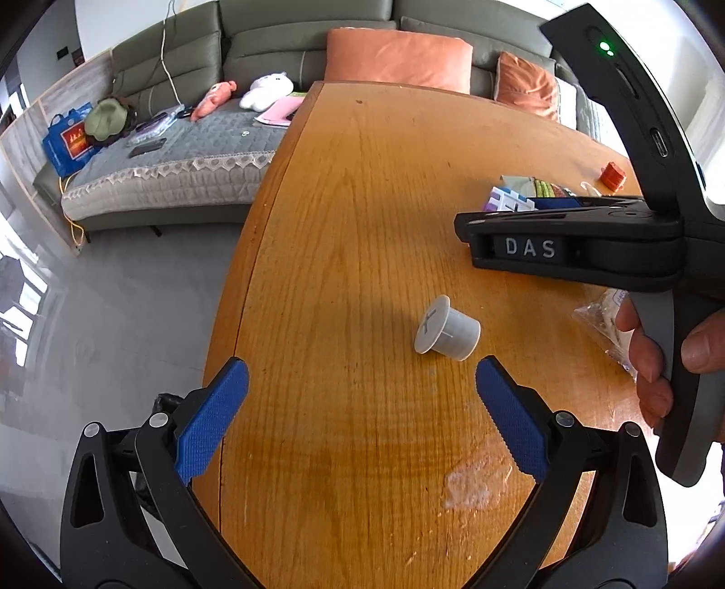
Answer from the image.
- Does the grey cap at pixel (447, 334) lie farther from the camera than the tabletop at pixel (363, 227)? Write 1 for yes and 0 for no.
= 0
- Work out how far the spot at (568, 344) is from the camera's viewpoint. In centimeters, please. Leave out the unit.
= 14.9
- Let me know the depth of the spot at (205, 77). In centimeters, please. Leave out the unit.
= 81.2
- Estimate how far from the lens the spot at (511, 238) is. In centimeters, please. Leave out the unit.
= 9.5
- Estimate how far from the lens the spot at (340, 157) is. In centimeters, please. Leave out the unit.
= 22.7
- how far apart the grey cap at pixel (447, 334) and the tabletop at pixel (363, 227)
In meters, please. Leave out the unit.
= 0.095
